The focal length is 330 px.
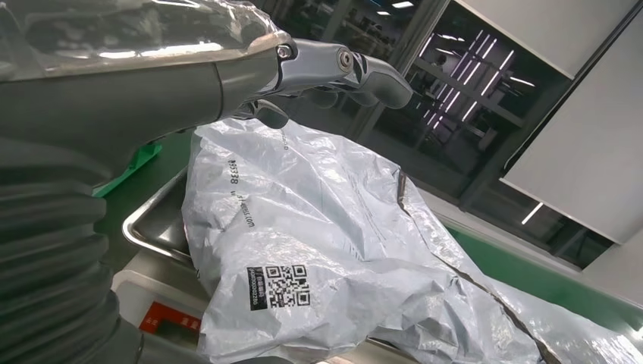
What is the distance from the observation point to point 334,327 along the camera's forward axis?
0.182m

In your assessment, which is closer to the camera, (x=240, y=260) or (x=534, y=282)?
(x=240, y=260)

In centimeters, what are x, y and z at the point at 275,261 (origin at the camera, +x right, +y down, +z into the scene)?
(-2.5, 4.2, 17.9)

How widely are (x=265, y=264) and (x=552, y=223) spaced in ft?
11.238

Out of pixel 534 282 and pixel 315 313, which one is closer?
pixel 315 313

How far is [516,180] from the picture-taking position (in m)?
2.705

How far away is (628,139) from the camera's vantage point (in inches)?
96.76

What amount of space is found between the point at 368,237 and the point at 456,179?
277.4 centimetres

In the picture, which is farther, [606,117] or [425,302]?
[606,117]

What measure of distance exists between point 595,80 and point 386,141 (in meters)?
1.547

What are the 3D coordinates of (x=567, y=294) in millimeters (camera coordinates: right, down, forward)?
(891, 400, 1177)

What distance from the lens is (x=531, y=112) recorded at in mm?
2527

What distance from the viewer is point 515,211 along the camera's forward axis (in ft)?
9.476

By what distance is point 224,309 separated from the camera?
0.156 meters

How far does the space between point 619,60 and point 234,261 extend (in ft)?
10.276

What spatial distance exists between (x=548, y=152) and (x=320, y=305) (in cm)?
301.6

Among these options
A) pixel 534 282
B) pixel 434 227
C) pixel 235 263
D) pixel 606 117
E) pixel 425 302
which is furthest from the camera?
pixel 606 117

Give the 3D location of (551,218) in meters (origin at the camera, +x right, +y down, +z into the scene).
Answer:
(2.024, 0.297, 2.867)

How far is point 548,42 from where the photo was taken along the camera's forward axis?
2211 millimetres

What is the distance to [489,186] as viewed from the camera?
282.7 cm

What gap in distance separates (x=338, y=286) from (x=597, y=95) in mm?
3058

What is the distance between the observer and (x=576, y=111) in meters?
2.437

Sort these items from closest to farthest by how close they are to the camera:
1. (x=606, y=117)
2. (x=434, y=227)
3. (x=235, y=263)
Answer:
(x=235, y=263), (x=434, y=227), (x=606, y=117)
